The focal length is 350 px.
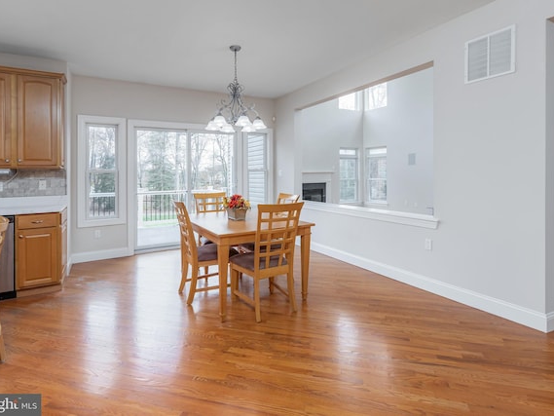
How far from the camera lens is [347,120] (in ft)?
30.3

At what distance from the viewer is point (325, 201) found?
8894 millimetres

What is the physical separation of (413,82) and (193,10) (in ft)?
21.8

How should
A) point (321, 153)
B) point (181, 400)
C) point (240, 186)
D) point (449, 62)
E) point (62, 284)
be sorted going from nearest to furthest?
point (181, 400)
point (449, 62)
point (62, 284)
point (240, 186)
point (321, 153)

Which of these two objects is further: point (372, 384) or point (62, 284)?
point (62, 284)

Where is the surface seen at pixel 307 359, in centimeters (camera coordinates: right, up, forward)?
(21, -103, 240)

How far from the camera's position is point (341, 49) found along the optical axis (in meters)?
4.15

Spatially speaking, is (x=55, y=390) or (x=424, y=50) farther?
(x=424, y=50)

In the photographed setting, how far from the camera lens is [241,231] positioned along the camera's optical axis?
3.10m

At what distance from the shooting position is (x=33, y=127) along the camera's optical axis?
4084mm

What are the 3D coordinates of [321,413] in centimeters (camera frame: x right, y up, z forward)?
(24, -108, 184)

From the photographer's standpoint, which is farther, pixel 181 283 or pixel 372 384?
pixel 181 283

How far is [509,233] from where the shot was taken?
118 inches

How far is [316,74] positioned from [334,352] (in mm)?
4011

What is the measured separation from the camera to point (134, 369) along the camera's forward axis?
7.57 feet

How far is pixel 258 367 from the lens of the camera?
7.55 feet

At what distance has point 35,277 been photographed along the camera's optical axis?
12.4 feet

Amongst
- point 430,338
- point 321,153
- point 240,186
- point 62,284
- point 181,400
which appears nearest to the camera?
point 181,400

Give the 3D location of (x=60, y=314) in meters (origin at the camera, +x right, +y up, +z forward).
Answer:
(-1.98, -0.97, 3.28)

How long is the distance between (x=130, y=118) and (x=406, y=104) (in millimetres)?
6302

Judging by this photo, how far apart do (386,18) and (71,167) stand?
447 cm

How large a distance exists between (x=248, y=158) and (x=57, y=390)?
502 cm

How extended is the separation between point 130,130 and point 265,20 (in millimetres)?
3079
